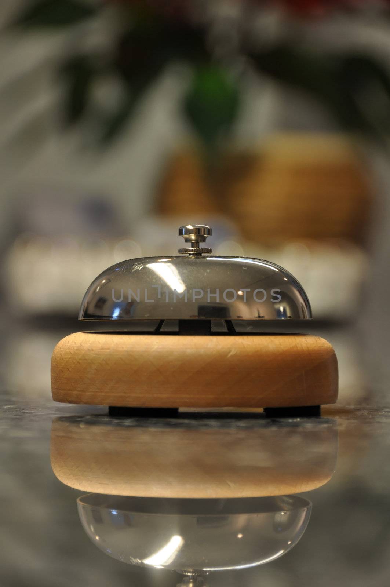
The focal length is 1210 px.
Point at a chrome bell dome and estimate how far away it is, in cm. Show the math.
Pixel: (195, 287)
Endpoints: (87, 289), (302, 287)
Apparent size = √((302 - 87)² + (289 - 287)²) = 215 px
Real size ≈ 7.8 cm
Depth = focal length × real size / apparent size = 1210 × 7.8 / 215 = 43.9 cm
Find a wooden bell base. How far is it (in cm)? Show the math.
Pixel: (194, 369)
Endpoints: (51, 369), (335, 372)
Apparent size = √((335 - 51)² + (372 - 369)²) = 284 px
Real size ≈ 10.0 cm
Depth = focal length × real size / apparent size = 1210 × 10.0 / 284 = 42.6 cm
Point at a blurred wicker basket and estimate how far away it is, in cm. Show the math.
Pixel: (298, 189)
Endpoints: (219, 187), (370, 192)
Apparent size = √((370 - 219)² + (192 - 187)²) = 151 px
Real size ≈ 17.3 cm
Depth = focal length × real size / apparent size = 1210 × 17.3 / 151 = 138.6 cm
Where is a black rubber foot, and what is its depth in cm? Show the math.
Pixel: (142, 412)
Endpoints: (108, 411), (178, 412)
Apparent size = √((178 - 108)² + (412 - 411)²) = 70 px
Real size ≈ 2.5 cm
Depth = focal length × real size / apparent size = 1210 × 2.5 / 70 = 43.2 cm
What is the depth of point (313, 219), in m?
1.385
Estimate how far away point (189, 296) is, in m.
0.431
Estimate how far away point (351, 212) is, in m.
1.419
